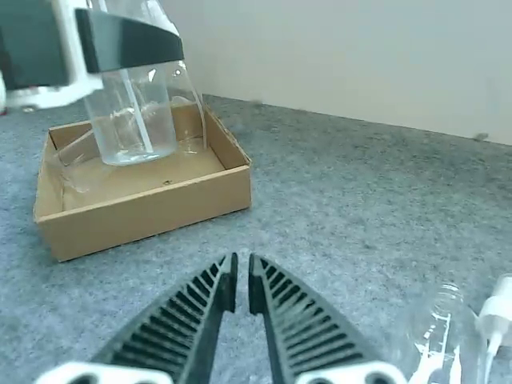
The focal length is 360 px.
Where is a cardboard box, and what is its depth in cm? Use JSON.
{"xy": [145, 210], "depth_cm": 26.2}
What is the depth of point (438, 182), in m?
0.33
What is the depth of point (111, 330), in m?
0.22
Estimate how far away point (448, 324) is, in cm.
21.6
